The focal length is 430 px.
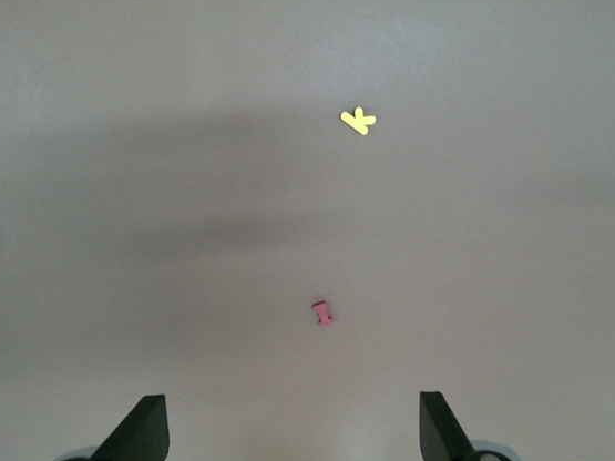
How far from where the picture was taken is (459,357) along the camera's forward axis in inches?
21.97

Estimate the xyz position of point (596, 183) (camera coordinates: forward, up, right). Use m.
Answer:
(0.489, 0.055, 0.339)

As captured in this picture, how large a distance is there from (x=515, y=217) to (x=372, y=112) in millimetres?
213

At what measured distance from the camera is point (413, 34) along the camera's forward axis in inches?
17.22

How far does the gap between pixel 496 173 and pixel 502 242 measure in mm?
86

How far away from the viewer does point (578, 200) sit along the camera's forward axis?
1.624ft

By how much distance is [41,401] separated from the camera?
561mm

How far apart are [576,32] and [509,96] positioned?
90 mm

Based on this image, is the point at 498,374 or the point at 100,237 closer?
the point at 100,237

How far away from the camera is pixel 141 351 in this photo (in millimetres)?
542

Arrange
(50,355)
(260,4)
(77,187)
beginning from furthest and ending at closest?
1. (50,355)
2. (77,187)
3. (260,4)

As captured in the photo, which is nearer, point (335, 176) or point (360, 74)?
point (360, 74)

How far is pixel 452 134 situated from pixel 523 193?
0.372ft

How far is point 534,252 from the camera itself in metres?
0.514

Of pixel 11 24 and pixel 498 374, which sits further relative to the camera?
pixel 498 374

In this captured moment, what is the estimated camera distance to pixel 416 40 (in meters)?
0.439

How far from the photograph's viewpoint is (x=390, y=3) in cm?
42.8

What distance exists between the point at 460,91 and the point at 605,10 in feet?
0.537

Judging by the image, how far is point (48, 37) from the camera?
43.1 cm

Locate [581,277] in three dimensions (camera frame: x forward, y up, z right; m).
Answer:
(0.526, -0.060, 0.347)

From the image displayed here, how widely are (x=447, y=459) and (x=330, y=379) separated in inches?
18.56

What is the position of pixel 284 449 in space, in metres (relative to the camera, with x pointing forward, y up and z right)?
(0.597, -0.311, -0.033)

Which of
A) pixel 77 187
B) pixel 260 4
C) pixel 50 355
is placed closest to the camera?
pixel 260 4
